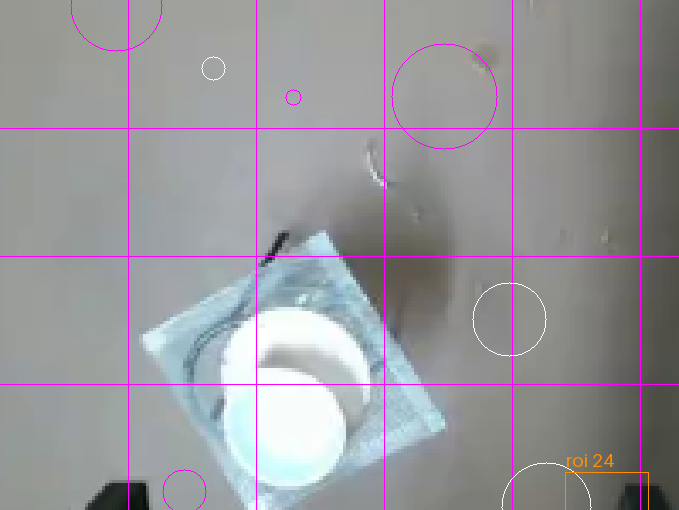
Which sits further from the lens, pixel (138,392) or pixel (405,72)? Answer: pixel (138,392)
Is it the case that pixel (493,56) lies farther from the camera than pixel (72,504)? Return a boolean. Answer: false
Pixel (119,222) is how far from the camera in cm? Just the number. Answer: 58.9
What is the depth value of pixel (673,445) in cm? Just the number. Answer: 53.8
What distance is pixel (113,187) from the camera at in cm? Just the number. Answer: 58.4
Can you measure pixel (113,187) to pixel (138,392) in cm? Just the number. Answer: 15.3
